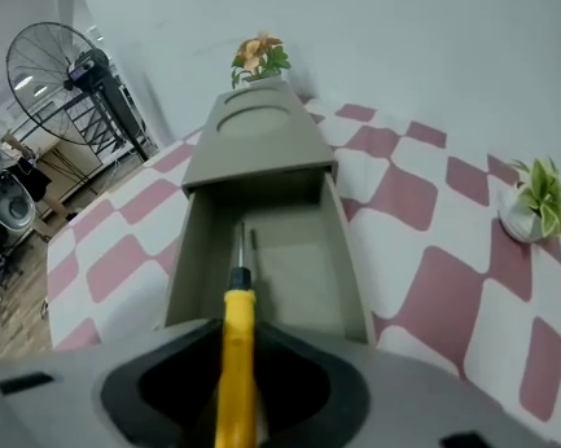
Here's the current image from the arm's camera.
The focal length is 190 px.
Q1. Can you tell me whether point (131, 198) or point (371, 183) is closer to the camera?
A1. point (371, 183)

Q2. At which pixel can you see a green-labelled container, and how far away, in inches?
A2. No green-labelled container in view.

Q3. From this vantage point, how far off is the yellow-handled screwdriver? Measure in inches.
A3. 3.2

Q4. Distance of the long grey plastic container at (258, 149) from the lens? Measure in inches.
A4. 5.9

